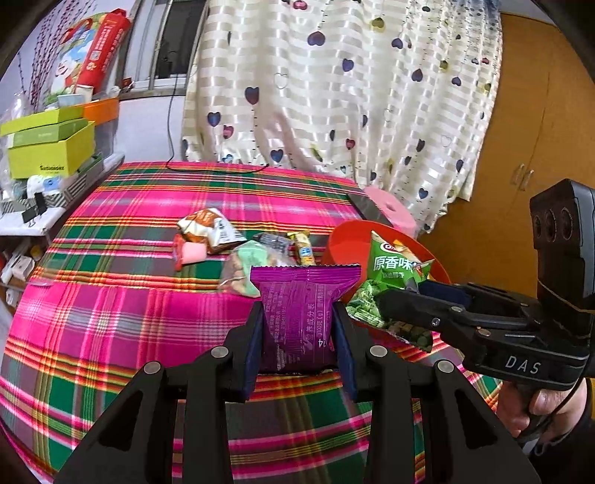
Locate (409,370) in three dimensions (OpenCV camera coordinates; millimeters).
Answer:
(42, 44, 68)

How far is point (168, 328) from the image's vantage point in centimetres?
21.0

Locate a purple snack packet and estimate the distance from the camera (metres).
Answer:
[301,317], 0.102 metres

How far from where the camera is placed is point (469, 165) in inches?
30.68

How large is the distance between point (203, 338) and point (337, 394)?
150 millimetres

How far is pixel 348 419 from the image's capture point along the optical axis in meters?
0.175

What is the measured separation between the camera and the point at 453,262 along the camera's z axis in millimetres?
933

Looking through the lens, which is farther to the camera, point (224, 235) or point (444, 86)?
point (444, 86)

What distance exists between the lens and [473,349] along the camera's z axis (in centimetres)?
7.1

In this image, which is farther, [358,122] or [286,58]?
[358,122]

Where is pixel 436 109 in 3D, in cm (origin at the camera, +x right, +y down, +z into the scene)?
(58.4, -58.0, 68.0)

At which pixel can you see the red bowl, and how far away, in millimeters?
(341, 238), 389 millimeters

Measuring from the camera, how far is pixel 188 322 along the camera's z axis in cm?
22.2

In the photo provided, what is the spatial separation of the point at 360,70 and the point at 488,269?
960mm

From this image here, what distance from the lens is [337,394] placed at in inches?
7.72

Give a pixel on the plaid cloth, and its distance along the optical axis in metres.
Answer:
(111, 297), 0.209 metres

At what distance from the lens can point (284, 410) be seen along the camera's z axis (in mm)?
174

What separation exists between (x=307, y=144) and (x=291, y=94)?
6.91 inches

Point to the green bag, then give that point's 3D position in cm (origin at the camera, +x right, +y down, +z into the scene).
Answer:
(394, 272), at (6.7, 1.5, 14.5)
